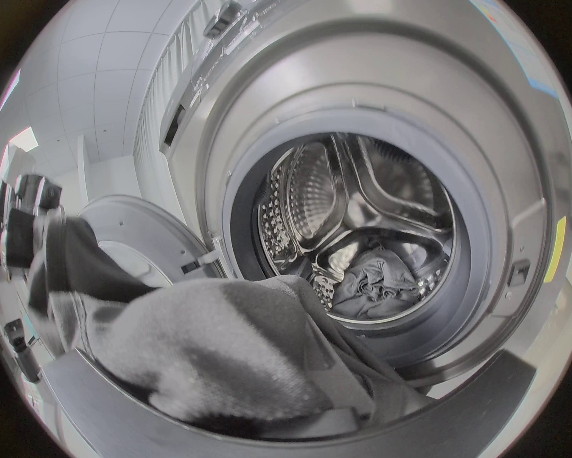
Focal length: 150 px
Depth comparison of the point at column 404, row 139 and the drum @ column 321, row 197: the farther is the drum @ column 321, row 197.
